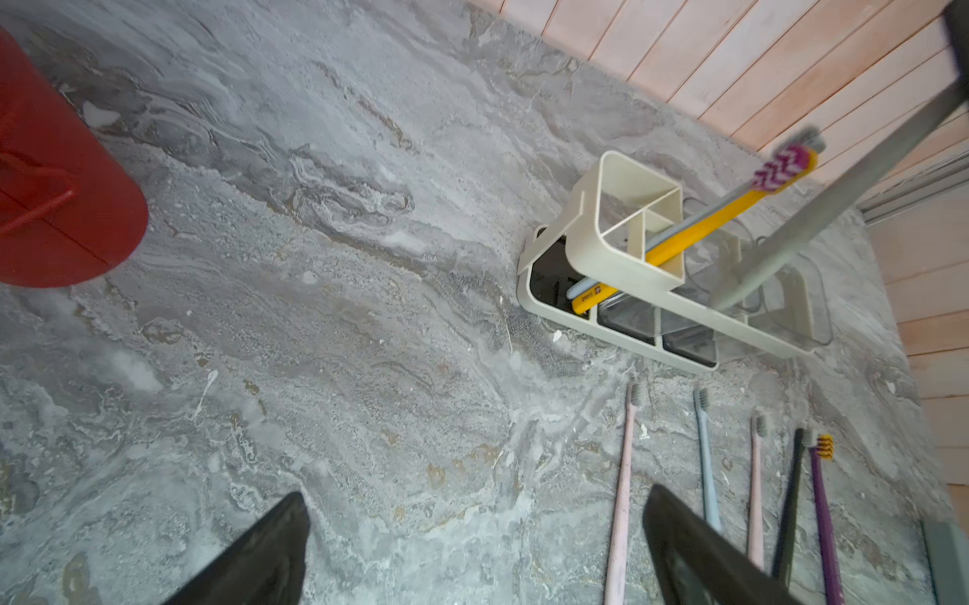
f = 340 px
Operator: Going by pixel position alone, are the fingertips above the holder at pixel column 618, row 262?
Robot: no
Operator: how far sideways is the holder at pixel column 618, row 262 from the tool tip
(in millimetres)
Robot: 93 millimetres to the right
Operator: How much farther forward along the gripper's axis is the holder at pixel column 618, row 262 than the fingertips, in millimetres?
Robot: 147 millimetres
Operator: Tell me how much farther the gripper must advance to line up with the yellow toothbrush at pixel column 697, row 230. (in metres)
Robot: 0.155 metres
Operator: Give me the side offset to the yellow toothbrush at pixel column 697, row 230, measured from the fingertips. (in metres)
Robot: 0.144 metres to the right
